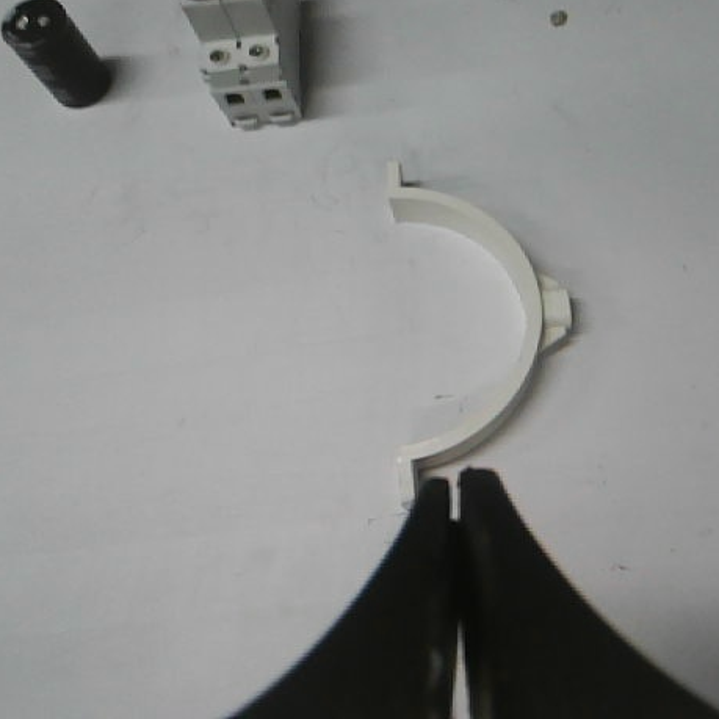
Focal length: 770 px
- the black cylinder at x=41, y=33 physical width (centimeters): 2.8
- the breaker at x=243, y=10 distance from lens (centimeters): 33.2
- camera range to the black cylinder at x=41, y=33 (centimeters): 35.3
